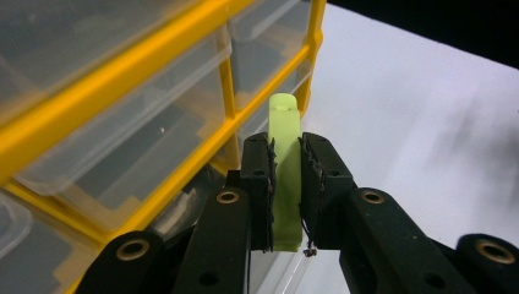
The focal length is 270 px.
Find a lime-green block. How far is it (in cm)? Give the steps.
Pixel: (283, 113)
Edge pixels: (284, 94), (286, 250)
Apparent size = √((286 - 284)² + (250 - 94)²) = 156 px
True size ≈ 5.8 cm
Distance = focal length × true size / apparent size = 270 × 5.8 / 156 = 10.0 cm
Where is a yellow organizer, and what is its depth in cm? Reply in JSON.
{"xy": [126, 110], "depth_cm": 11.5}
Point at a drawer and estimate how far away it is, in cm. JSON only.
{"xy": [258, 32], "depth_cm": 16.2}
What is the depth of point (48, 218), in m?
0.12
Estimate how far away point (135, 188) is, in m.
0.16
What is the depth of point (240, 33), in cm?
15.4
